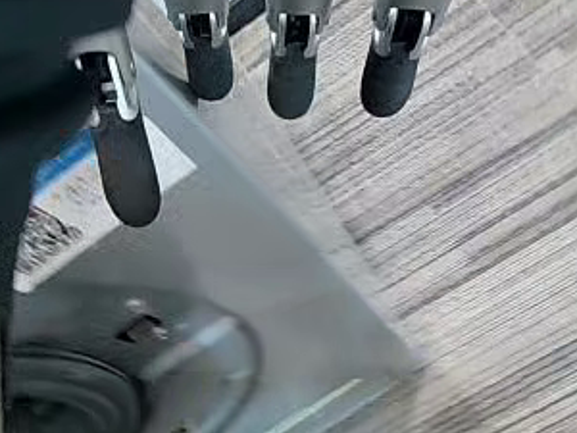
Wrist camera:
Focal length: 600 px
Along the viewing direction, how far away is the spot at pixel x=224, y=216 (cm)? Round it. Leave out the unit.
25
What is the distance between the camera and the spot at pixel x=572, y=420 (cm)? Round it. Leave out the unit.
61
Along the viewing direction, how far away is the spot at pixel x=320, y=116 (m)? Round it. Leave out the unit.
0.75
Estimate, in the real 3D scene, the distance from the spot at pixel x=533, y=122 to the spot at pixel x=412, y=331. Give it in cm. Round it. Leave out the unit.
25
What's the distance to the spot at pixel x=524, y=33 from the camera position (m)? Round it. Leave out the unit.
0.69
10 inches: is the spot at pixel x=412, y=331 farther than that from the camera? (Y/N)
Y
